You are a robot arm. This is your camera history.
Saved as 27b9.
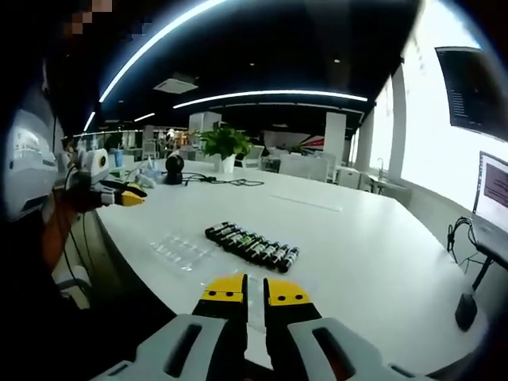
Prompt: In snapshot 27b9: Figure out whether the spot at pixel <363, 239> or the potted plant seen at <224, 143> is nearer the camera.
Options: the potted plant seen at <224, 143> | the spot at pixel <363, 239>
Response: the spot at pixel <363, 239>

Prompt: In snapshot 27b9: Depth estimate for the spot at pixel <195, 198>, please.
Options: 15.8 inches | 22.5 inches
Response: 22.5 inches

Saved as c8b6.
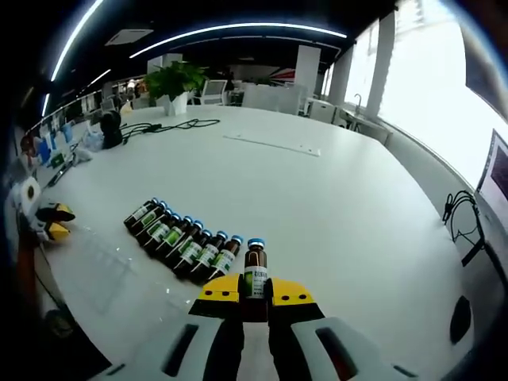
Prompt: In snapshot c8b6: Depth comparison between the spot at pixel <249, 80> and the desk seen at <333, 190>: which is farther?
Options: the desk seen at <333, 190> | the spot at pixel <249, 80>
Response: the spot at pixel <249, 80>

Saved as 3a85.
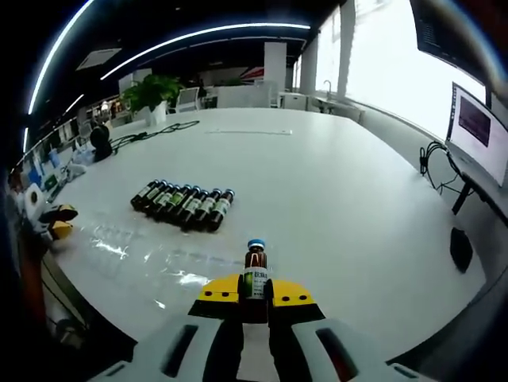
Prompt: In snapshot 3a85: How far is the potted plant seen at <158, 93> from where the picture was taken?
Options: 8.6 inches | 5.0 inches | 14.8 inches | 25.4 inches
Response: 25.4 inches

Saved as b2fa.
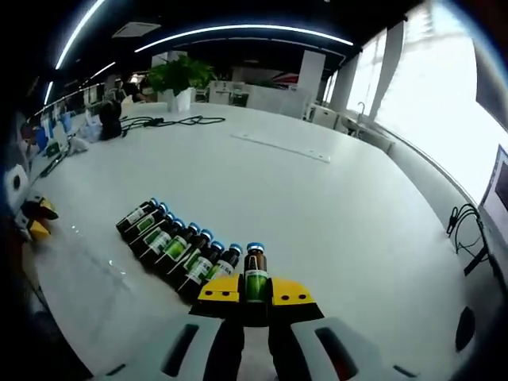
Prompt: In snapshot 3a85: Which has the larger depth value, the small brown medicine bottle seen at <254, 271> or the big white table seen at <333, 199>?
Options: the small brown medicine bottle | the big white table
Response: the big white table

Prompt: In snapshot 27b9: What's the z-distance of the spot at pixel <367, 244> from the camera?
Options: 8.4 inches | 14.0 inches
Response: 14.0 inches

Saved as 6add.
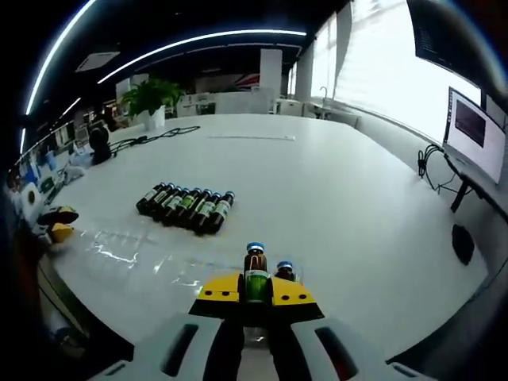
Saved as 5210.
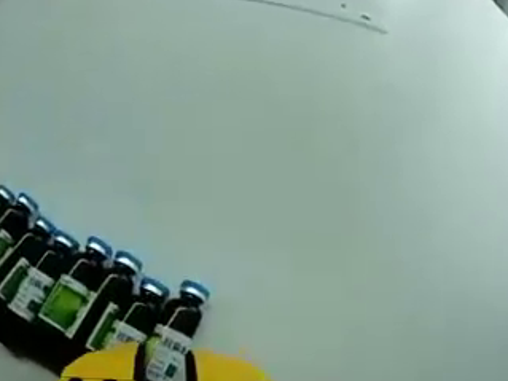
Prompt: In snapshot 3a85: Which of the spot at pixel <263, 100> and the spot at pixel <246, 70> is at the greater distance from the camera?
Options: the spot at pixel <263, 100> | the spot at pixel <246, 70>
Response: the spot at pixel <246, 70>

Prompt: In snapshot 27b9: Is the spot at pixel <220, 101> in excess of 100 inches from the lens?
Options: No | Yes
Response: Yes

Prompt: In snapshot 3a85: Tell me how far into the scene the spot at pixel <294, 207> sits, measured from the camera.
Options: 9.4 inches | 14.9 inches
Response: 9.4 inches

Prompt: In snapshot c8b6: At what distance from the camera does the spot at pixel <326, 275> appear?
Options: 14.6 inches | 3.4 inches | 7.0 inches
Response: 7.0 inches

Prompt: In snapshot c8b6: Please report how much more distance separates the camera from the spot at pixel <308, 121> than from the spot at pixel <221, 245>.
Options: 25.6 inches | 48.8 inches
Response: 25.6 inches

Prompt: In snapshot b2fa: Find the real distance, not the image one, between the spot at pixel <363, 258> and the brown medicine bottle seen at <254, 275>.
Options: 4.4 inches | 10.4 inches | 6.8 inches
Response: 6.8 inches

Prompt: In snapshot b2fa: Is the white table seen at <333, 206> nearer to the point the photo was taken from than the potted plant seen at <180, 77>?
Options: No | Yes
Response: Yes

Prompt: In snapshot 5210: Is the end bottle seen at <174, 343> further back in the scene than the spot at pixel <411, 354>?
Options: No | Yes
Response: No

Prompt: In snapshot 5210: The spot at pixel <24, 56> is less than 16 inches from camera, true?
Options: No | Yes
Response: Yes

